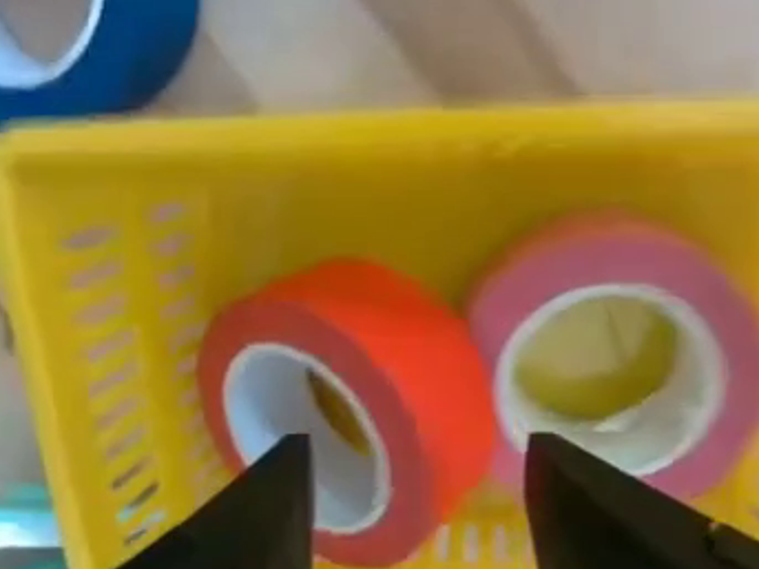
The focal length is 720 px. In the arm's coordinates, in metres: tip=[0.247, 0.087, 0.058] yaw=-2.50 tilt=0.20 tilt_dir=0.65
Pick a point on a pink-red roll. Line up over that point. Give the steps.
Pink-red roll: pixel (616, 355)
Going straight down, the gripper lands at: (448, 434)
Error right in the image ≈ 0.033 m
Error up in the image ≈ -0.001 m
Image right, in the arm's axes = (cos(yaw), sin(yaw)) = (cos(-2.50), sin(-2.50)) = (-0.801, -0.598)
Image up, in the arm's axes = (-sin(yaw), cos(yaw)) = (0.598, -0.801)
Move = error right · image right + error up · image up = 0.033 · (-0.801, -0.598) + (-0.001) · (0.598, -0.801) = (-0.027, -0.019) m
Target = tip + move = (0.247, 0.087) + (-0.027, -0.019) = (0.220, 0.068) m
Length of the move = √((-0.027)² + (-0.019)²) = 0.033 m
Lined up before the move (within 0.02 m)? 0.033 ≥ 0.02, so no
